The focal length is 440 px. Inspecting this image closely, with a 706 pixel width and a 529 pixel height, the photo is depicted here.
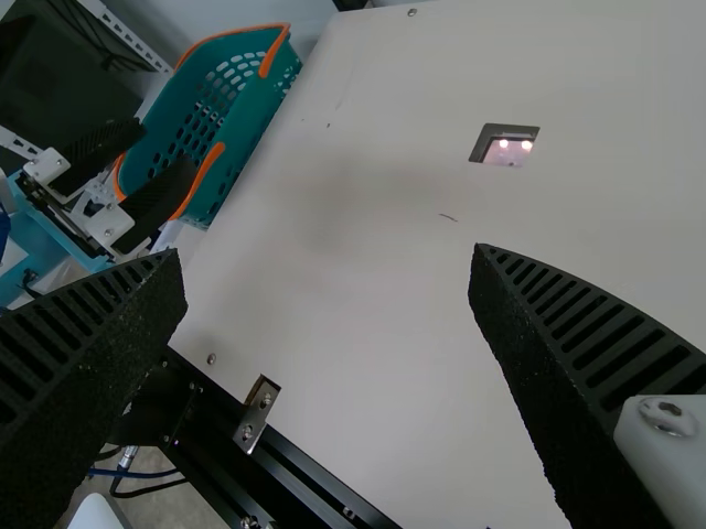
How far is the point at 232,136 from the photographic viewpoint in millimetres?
655

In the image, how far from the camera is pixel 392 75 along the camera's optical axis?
1.960 ft

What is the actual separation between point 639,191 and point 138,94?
1.28 meters

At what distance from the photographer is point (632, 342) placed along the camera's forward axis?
0.07m

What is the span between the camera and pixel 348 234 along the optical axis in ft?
1.72

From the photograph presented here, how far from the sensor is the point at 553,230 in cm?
39.8

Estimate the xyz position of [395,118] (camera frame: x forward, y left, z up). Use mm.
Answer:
(562, -54, 189)

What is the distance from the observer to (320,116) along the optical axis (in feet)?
2.11

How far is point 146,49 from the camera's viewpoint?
110.6 cm

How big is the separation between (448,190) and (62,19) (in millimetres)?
1218

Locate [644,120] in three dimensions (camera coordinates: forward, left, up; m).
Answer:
(0.393, -0.267, 0.132)

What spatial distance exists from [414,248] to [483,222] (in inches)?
3.04

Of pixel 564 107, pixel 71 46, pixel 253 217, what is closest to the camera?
pixel 564 107

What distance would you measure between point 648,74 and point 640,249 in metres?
0.18

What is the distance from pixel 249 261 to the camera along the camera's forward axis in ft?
1.96

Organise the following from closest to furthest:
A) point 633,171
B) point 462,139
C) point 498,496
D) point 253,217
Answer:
point 498,496, point 633,171, point 462,139, point 253,217

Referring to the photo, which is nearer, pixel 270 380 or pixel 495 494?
pixel 495 494

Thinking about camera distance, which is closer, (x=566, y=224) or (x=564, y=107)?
(x=566, y=224)

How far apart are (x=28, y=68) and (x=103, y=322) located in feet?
4.19

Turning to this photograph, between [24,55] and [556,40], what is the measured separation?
3.830 feet

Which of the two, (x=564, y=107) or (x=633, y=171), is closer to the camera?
(x=633, y=171)

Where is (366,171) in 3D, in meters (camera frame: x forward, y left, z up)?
(0.551, -0.016, 0.118)

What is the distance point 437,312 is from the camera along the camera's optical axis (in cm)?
42.6
